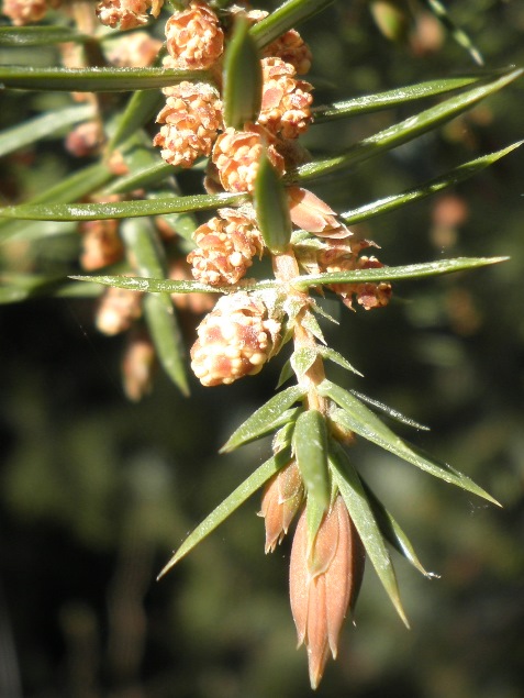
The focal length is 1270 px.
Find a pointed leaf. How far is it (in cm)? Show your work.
Position in the image: (399, 270)
Edges: (293, 284), (506, 259)
Size in the image = sqrt((506 - 293)**2 + (284 - 259)**2) = 214 px
True size ~ 1.1 cm
Depth = focal length * true size / size in the image = 1270 * 1.1 / 214 = 6.5 cm
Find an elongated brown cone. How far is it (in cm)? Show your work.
Position in the image: (324, 583)
Edges: (313, 688), (337, 497)
Size in the image = sqrt((337 - 313)**2 + (688 - 497)**2) = 193 px
True size ~ 1.1 cm
Depth = focal length * true size / size in the image = 1270 * 1.1 / 193 = 7.2 cm
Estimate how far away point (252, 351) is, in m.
0.070
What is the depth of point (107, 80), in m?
0.069
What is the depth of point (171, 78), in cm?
7.2
